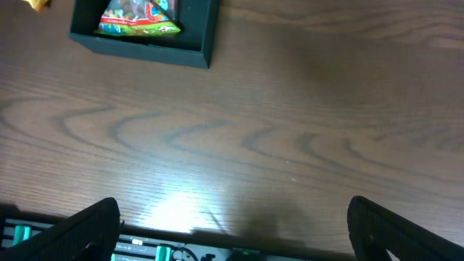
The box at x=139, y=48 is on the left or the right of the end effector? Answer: left
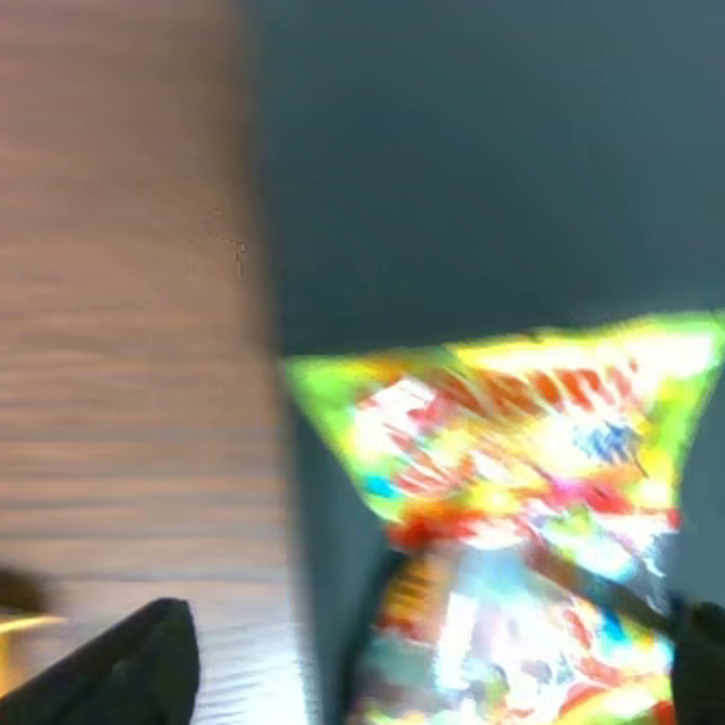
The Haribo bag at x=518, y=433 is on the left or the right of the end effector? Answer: right
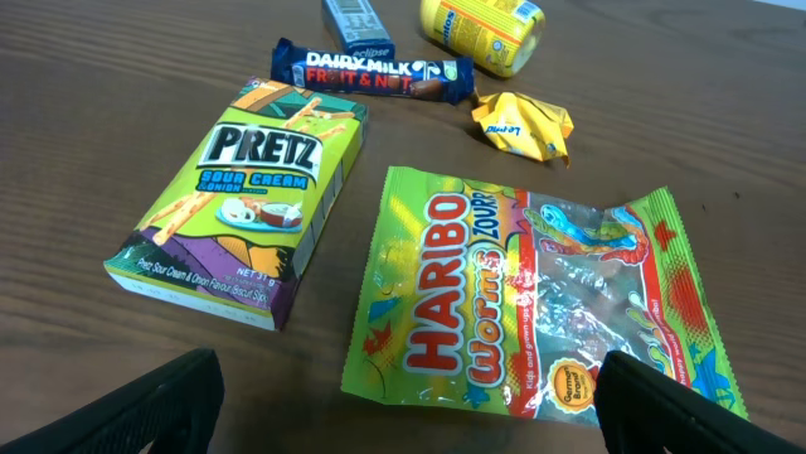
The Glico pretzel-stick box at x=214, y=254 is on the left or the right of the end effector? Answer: left
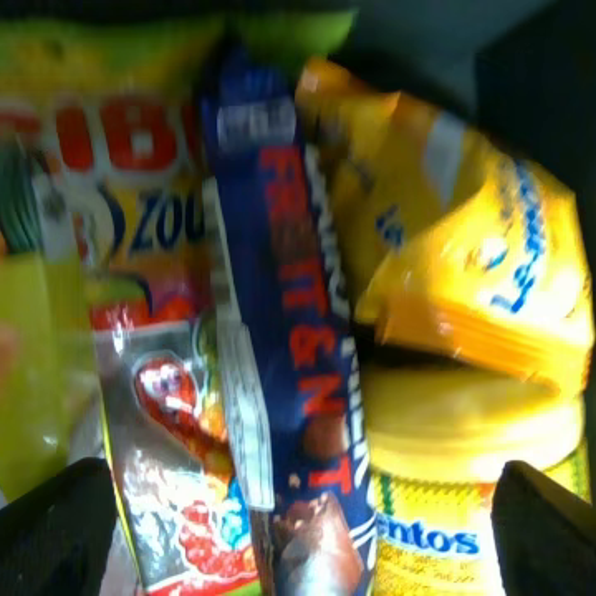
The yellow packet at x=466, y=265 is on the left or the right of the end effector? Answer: right
